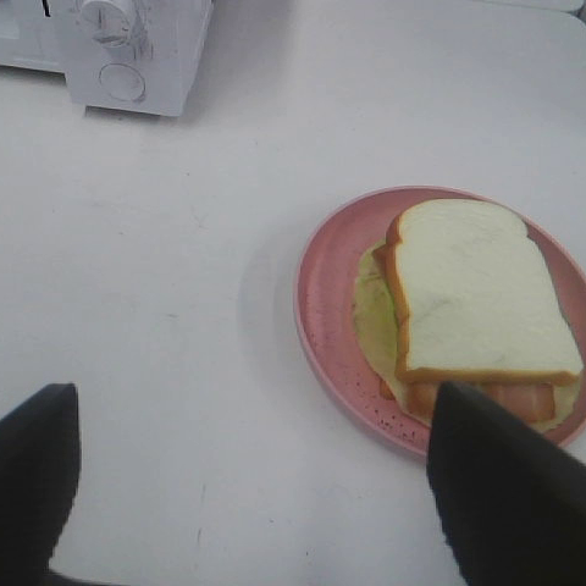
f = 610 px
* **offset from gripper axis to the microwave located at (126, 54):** left 9.0cm, up 6.0cm
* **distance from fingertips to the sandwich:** 29.3cm
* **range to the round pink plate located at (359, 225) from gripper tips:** 35.1cm
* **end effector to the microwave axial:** 38.6cm
